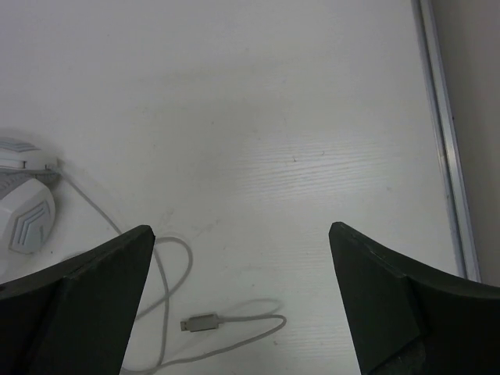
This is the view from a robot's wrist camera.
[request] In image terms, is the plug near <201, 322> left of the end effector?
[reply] yep
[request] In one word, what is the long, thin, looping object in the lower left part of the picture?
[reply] Cable
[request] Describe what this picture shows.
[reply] A pale surface seen from above has a grey cable with a connector at its end, a white and grey object at the left edge, a metal strip along the right side, and two dark gripper fingers at the bottom.
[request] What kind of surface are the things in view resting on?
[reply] A smooth, pale flat surface
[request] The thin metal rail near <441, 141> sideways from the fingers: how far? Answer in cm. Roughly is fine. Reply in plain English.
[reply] 25 centimeters right.
